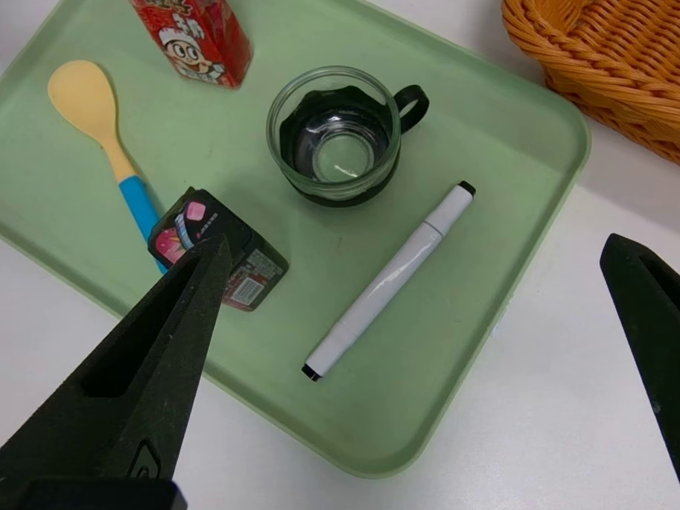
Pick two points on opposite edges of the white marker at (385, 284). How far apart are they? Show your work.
Physical size ≈ 15.3 cm
Endpoints: (307, 376), (471, 185)
Size in the image = √((471 - 307)² + (376 - 185)²) = 252 px
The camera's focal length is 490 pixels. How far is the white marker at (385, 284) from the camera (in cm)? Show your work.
Distance from the camera = focal length × physical size / size in the image = 490 × 15.3 / 252 = 29.8 cm
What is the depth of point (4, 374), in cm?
31.0
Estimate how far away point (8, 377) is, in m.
0.309
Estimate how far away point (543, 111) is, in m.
0.322
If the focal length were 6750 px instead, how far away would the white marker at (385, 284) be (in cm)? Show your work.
Distance from the camera = focal length × physical size / size in the image = 6750 × 15.3 / 252 = 409.8 cm
